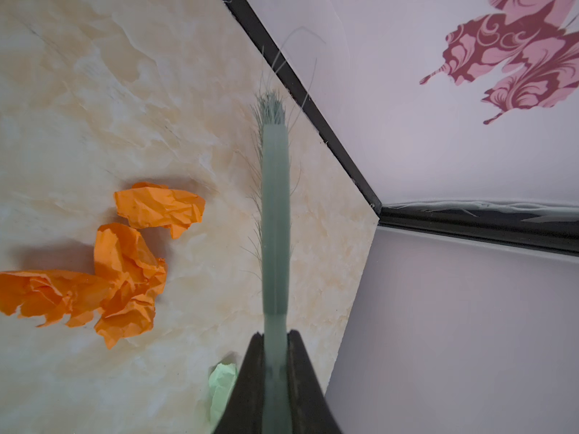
What depth does the camera see the point at (x=332, y=21) at?
A: 4.5 in
B: 9.7 in
B
What depth does the camera see the point at (x=37, y=245) at?
A: 5.5 in
B: 3.8 in
A
What depth does the camera see the point at (x=109, y=330) at?
A: 6.1 in
B: 2.8 in
C: 1.3 in
A
What depth does the camera see the point at (x=244, y=257) at?
A: 3.1 in
B: 10.0 in
C: 17.8 in
D: 5.6 in
B
What depth does the camera see the point at (x=67, y=47) at?
A: 2.8 in
B: 5.5 in
C: 1.5 in
D: 0.8 in
B
